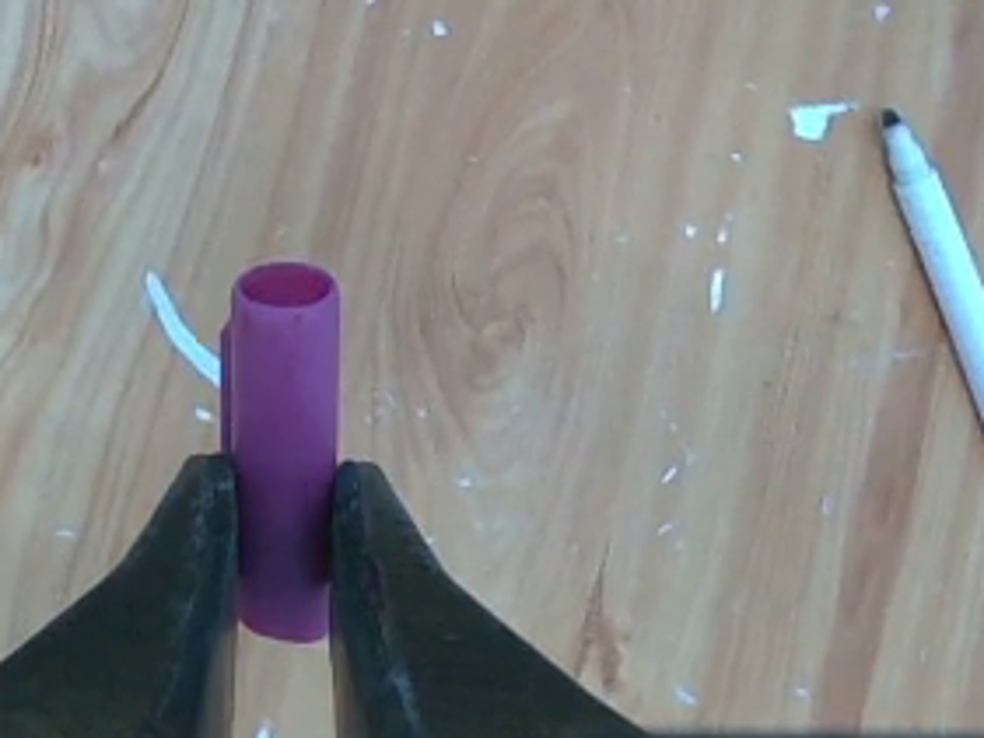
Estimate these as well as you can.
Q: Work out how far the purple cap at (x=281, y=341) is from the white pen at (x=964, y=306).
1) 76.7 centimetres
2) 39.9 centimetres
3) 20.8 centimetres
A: 3
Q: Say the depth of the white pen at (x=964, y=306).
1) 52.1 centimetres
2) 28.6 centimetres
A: 2
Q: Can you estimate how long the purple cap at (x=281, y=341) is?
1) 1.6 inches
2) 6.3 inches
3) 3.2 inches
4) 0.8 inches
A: 1
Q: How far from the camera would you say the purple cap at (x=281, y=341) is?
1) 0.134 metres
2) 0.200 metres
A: 1
